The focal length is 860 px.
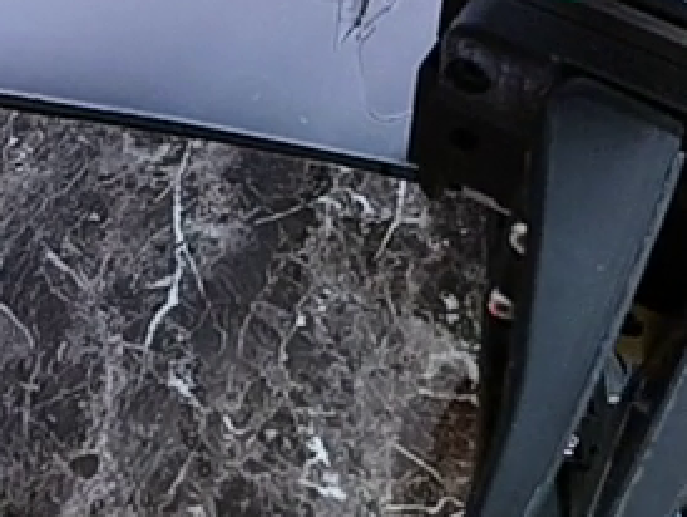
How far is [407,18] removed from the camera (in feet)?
2.17

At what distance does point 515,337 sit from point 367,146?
25.52 inches

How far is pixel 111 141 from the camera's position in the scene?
64.2 centimetres

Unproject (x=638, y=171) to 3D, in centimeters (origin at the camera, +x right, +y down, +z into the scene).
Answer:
(4.0, -1.2, 11.2)

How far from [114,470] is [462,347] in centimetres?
24.4

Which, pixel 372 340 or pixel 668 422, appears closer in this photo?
pixel 668 422

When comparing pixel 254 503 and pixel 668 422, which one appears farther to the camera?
pixel 254 503

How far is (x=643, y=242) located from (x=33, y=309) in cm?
47.8

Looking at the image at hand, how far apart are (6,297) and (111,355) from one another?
0.08 meters

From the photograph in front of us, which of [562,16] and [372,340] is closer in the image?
[562,16]

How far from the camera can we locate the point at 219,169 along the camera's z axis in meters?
0.64

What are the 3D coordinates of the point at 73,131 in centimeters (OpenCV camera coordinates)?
(-20.8, -9.9, 64.1)

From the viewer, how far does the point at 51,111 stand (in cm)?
66.0

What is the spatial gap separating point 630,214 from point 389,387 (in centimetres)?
43.5

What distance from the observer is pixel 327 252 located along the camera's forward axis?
606mm

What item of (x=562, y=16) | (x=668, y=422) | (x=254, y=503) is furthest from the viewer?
(x=254, y=503)

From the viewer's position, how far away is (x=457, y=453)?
513mm

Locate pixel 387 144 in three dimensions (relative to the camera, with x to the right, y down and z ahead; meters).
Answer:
(0.038, -0.099, 0.747)

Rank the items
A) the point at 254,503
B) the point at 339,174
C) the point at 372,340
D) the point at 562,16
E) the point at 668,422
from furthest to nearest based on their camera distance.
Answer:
the point at 339,174
the point at 372,340
the point at 254,503
the point at 562,16
the point at 668,422

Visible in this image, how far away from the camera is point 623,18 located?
4.93 inches

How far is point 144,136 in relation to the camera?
65.3cm

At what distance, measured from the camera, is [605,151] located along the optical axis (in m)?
0.11

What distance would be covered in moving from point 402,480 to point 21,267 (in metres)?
0.28
